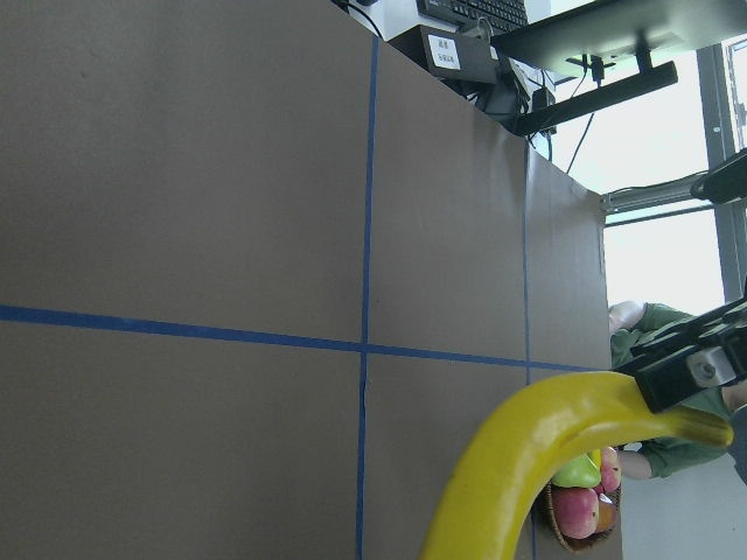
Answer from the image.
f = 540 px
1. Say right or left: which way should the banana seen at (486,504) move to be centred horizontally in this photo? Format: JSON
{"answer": "left"}
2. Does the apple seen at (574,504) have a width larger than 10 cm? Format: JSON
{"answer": false}
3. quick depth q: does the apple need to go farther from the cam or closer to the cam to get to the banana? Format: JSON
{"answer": "closer"}
